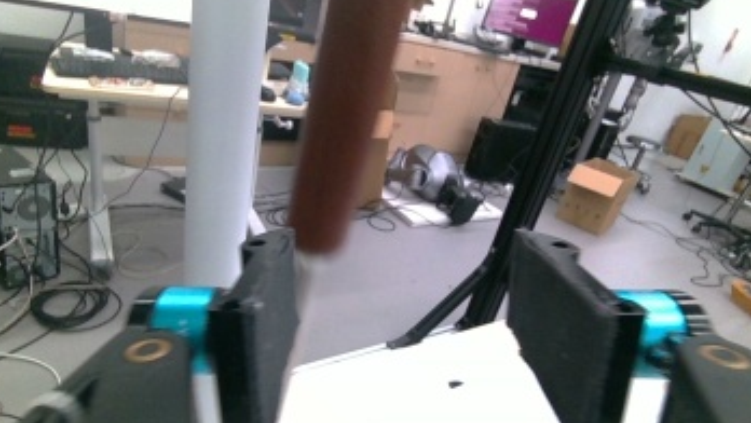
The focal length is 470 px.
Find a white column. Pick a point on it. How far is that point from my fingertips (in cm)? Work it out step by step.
Where the fingertips would meet: at (398, 274), depth ≈ 11.4 cm
White column: at (225, 126), depth ≈ 12.9 cm
Ahead = object depth - fingertip depth = 12.9 - 11.4 = 1.5 cm
Right of the fingertips ≈ -4.6 cm
Down from the fingertips ≈ -4.0 cm
Straight-line distance = √(ahead² + right² + down²) = √(1.5² + (-4.6)² + (-4.0)²) = 6.3 cm
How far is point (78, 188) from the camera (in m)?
2.012
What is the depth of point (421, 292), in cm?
190.4
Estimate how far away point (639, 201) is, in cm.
369.5
